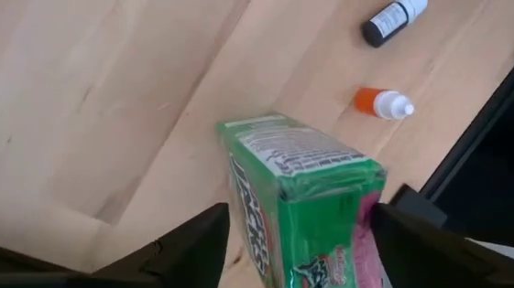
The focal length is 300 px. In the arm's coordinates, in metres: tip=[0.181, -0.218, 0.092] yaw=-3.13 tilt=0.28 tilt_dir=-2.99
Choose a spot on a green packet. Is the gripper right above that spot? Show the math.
Green packet: pixel (308, 184)
Spot straight below the gripper: (302, 218)
Gap right in the image ~ -0.005 m (as if seen from straight overhead; perspective puts the point's pixel right of the landing spot)
Gap up in the image ~ 0.020 m
Image right, in the arm's axes = (cos(yaw), sin(yaw)) = (cos(-3.13), sin(-3.13)) = (-1.000, -0.012)
Image up, in the arm's axes = (-sin(yaw), cos(yaw)) = (0.012, -1.000)
Move = gap right * image right + gap up * image up = -0.005 * (-1.000, -0.012) + 0.020 * (0.012, -1.000) = (0.005, -0.020) m
New position = tip + move = (0.181, -0.218) + (0.005, -0.020) = (0.186, -0.238) m
Length of the move = sqrt(0.005**2 + (-0.020)**2) = 0.021 m
Lined up (within 0.02 m)? 0.021 >= 0.02, so no
